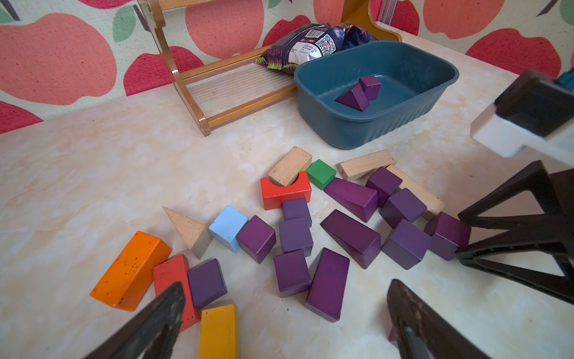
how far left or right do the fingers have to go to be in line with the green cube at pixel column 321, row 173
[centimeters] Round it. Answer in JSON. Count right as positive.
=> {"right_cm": 5}
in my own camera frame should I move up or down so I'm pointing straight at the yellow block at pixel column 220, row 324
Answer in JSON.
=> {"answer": "down"}
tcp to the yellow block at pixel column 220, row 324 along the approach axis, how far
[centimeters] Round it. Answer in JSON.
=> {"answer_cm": 4}
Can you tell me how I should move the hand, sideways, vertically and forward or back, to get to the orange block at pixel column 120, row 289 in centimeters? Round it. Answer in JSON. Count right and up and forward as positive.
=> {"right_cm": -14, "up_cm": -7, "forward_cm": 5}
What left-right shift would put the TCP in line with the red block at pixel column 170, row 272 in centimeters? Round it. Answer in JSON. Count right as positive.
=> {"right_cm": -11}
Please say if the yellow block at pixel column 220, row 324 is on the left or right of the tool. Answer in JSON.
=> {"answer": "left"}
